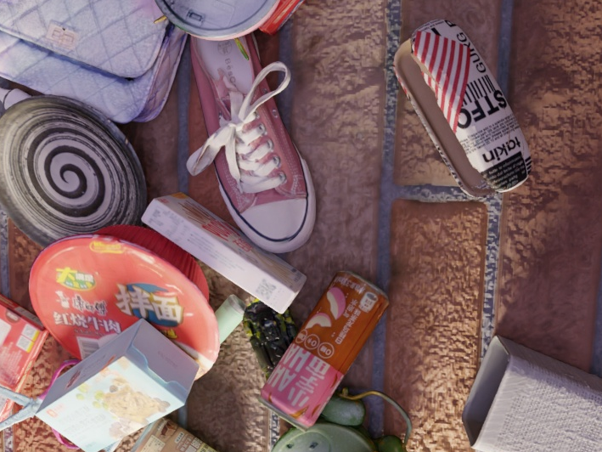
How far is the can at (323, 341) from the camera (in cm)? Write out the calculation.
Edge pixels: (366, 280), (280, 416)
Real span ≈ 15.0 cm
Apparent span = √((366 − 280)² + (416 − 280)²) = 161 px
Focal length ≈ 780 px
Distance from the camera = focal length × real span ÷ apparent span = 780 × 15.0 ÷ 161 = 72.7 cm
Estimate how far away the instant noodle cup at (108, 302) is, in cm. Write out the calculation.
Edge pixels: (32, 308), (213, 309)
Real span ≈ 17.5 cm
Apparent span = √((213 − 32)² + (309 − 308)²) = 181 px
Distance from the camera = focal length × real span ÷ apparent span = 780 × 17.5 ÷ 181 = 75.4 cm
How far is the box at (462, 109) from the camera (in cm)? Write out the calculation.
Edge pixels: (418, 28), (510, 190)
Real span ≈ 16.7 cm
Apparent span = √((510 − 418)² + (190 − 28)²) = 186 px
Distance from the camera = focal length × real span ÷ apparent span = 780 × 16.7 ÷ 186 = 70.0 cm
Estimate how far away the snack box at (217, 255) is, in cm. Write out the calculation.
Edge pixels: (152, 200), (295, 297)
Real span ≈ 16.5 cm
Apparent span = √((295 − 152)² + (297 − 200)²) = 173 px
Distance from the camera = focal length × real span ÷ apparent span = 780 × 16.5 ÷ 173 = 74.4 cm
